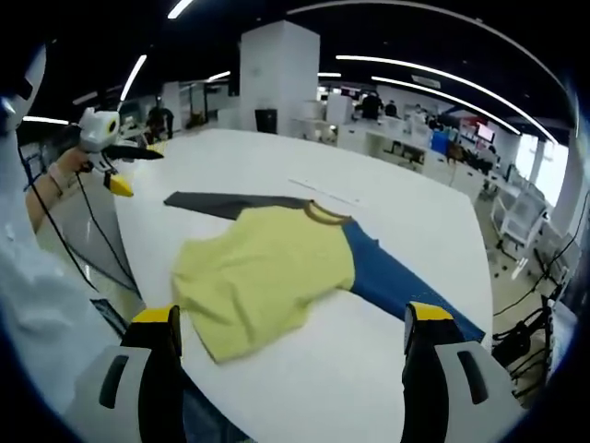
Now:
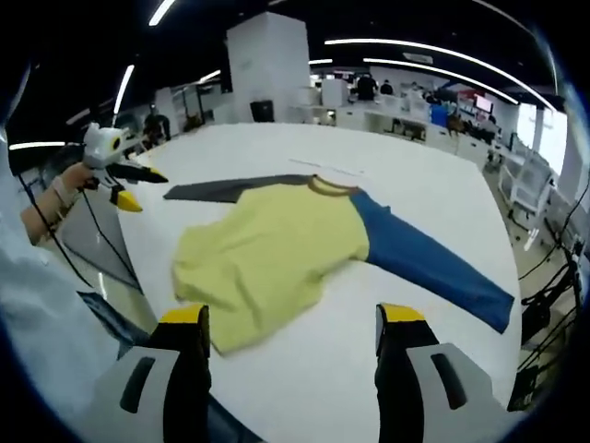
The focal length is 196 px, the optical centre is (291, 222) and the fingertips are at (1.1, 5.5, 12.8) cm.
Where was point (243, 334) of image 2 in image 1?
[238, 347]
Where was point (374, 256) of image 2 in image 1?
[359, 287]
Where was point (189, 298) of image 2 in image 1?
[188, 309]
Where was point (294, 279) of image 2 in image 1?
[285, 302]
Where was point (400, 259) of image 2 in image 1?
[382, 292]
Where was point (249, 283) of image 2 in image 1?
[244, 302]
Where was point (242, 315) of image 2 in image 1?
[237, 329]
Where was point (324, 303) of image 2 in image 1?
[309, 327]
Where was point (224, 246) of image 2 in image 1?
[221, 264]
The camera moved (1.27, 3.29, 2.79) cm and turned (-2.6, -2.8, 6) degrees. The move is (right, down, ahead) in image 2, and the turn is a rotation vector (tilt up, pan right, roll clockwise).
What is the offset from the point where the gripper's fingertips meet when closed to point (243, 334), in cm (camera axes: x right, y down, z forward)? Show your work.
Same point in image 1: (238, 347)
Lens distortion: too large to triangulate
Estimated depth ~ 20.5 cm
Right of the camera ~ -5.8 cm
Down from the camera ~ 13.6 cm
From the fingertips = (right, down, depth) - fingertips = (-5.8, 13.6, 20.5) - (1.1, 5.5, 12.8) = (-6.9, 8.1, 7.7) cm
Between the fingers? no
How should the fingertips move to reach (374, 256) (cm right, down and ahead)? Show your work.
Same point in image 1: (359, 287)
Lens distortion: too large to triangulate
Estimated depth ~ 28.8 cm
Right of the camera ~ 13.1 cm
Down from the camera ~ 5.4 cm
From the fingertips = (right, down, depth) - fingertips = (13.1, 5.4, 28.8) - (1.1, 5.5, 12.8) = (12.0, -0.1, 16.0) cm
Between the fingers? no
